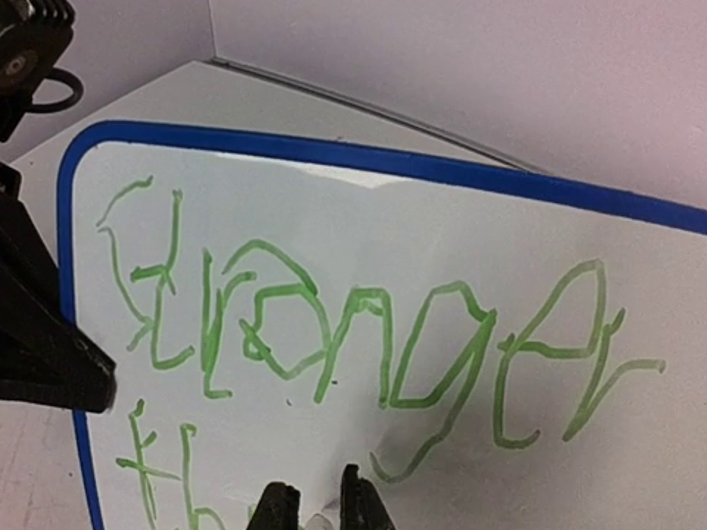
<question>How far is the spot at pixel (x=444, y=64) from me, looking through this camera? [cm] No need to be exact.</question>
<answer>49</answer>
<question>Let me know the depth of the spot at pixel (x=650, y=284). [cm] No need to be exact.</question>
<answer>11</answer>
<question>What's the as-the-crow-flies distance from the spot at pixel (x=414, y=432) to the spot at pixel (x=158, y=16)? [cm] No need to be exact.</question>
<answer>62</answer>
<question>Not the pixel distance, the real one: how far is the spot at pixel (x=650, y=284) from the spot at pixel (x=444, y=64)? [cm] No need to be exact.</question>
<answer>44</answer>
